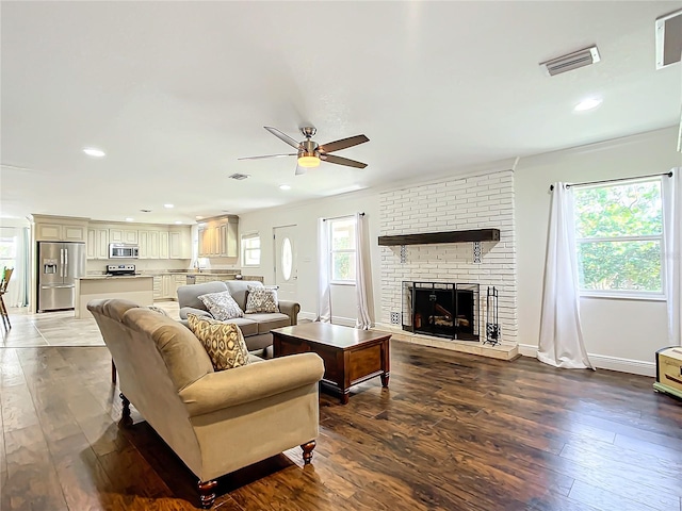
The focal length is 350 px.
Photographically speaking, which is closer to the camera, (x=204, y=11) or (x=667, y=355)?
(x=204, y=11)

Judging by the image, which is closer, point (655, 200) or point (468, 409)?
point (468, 409)

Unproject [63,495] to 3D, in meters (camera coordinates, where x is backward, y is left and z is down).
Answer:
(-1.87, 1.47, 1.27)

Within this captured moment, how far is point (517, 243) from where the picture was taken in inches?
178

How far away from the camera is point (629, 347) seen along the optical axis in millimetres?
3762

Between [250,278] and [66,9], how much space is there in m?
7.30

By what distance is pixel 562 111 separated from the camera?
304 cm

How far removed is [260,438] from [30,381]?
10.7ft

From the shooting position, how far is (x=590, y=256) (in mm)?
4039

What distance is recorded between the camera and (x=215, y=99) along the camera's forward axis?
269 centimetres

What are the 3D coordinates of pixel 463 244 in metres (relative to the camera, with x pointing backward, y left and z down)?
(-4.94, -1.71, -0.16)

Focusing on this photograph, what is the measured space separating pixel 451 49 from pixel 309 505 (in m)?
2.64

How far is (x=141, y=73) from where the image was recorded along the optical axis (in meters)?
2.32

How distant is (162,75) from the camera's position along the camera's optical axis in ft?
7.65

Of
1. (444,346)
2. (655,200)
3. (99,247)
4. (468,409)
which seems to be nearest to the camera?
(468,409)

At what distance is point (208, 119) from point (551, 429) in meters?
3.65

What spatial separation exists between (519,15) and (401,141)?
6.28 ft

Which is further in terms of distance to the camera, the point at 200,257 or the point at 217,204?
the point at 200,257

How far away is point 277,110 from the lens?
2869 mm

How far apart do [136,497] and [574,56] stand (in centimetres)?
357

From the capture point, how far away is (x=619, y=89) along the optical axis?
2.69 m

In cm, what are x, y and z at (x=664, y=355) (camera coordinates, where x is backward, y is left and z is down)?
(-319, -292, 90)

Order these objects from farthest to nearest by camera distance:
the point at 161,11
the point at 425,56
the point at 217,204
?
the point at 217,204 > the point at 425,56 > the point at 161,11
